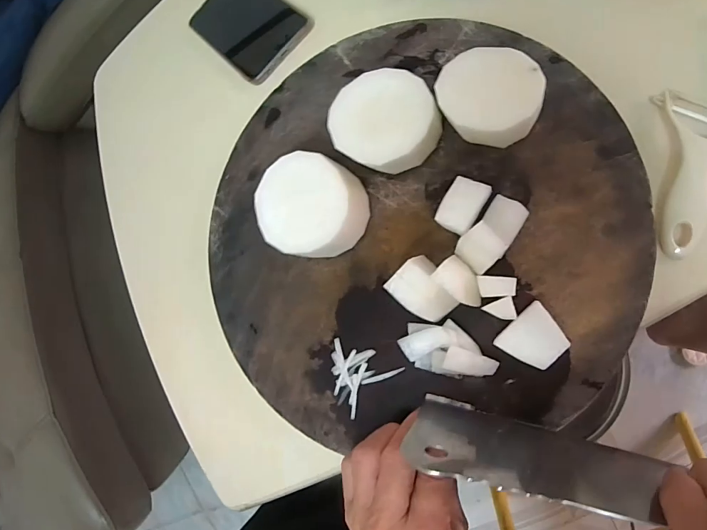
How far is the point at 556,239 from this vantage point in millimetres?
236

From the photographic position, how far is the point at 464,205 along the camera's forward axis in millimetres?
250

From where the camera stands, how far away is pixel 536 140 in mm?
244

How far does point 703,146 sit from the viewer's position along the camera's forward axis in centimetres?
21.9

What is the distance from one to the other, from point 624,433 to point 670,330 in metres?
0.287

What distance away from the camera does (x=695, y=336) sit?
403mm

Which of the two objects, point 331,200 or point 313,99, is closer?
point 331,200

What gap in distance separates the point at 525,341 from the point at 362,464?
0.117 meters

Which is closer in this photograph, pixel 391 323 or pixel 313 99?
pixel 391 323

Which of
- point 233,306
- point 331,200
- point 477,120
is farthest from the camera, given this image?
point 233,306

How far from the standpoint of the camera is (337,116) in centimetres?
25.3

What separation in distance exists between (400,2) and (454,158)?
0.181 m

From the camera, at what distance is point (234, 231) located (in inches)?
12.83

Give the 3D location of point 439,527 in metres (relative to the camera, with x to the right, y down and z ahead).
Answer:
(0.039, 0.137, 0.198)

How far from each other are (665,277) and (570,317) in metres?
0.087

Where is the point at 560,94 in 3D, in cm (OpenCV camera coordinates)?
(12.1, -11.1, 23.9)

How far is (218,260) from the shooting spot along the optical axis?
1.083ft

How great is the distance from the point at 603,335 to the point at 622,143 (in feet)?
0.394

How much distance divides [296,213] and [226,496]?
292mm

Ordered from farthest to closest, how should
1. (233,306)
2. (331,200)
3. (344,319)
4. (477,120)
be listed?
1. (233,306)
2. (344,319)
3. (331,200)
4. (477,120)

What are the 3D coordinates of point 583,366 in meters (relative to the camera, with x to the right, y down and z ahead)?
(0.132, 0.058, 0.225)

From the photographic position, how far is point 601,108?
228mm

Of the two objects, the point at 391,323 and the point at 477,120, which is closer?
the point at 477,120
